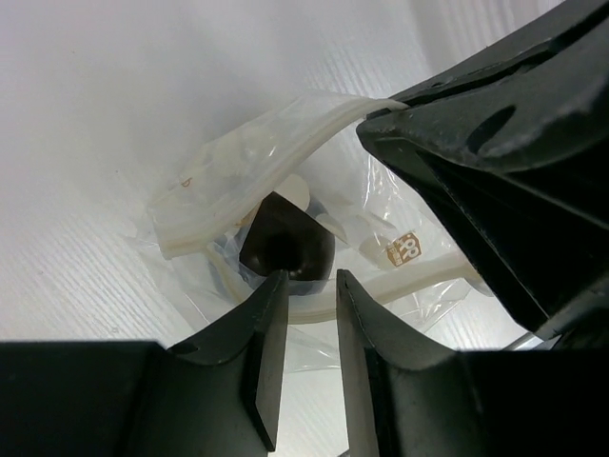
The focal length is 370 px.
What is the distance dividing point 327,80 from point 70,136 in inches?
5.47

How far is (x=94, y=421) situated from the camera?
1.19 inches

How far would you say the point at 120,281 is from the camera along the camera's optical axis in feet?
0.689

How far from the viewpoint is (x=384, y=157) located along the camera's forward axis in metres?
0.116

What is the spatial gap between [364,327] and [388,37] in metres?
0.182

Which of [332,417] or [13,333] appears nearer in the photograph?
[13,333]

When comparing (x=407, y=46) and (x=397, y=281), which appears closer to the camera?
(x=407, y=46)

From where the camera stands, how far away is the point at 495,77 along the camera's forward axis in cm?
6.8

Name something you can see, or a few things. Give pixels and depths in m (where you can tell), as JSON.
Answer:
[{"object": "fake food", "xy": [285, 243], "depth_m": 0.165}, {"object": "zip-top bag", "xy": [276, 151]}]

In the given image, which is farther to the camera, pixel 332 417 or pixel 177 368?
pixel 332 417

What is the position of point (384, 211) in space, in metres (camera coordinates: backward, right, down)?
(-0.234, 0.047, -0.011)

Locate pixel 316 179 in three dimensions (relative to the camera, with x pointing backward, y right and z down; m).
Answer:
(-0.219, 0.004, -0.029)

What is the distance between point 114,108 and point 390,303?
19.6cm

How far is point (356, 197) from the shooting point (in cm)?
22.8

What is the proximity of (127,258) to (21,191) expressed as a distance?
0.061 m

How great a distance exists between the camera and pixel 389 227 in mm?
237

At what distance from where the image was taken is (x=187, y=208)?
7.66 inches

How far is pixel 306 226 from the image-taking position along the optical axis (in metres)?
0.165
